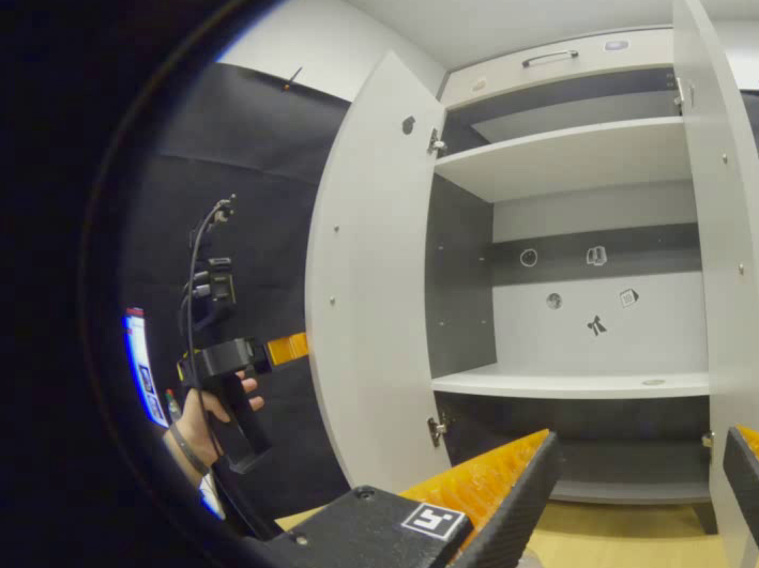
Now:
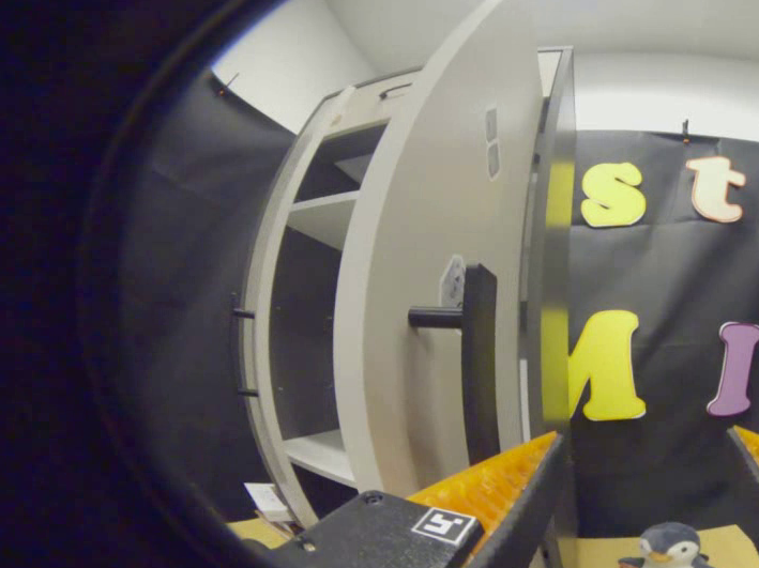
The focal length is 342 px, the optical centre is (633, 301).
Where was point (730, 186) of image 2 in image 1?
out of view
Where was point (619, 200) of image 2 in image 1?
hidden
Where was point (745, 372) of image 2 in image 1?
out of view
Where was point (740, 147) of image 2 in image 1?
out of view
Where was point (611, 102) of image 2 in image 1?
hidden
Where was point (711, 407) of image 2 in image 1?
out of view
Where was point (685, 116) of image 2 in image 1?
out of view
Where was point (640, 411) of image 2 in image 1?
out of view
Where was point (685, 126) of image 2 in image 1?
out of view
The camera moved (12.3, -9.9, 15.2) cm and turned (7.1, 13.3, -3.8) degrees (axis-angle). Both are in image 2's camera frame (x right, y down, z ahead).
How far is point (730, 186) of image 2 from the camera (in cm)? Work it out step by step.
Match in image 1: out of view, so can't triangulate
Depth by eye ~ 98.4 cm
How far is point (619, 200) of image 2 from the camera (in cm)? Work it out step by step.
Match in image 1: hidden, so can't triangulate
Depth by eye ~ 99.1 cm
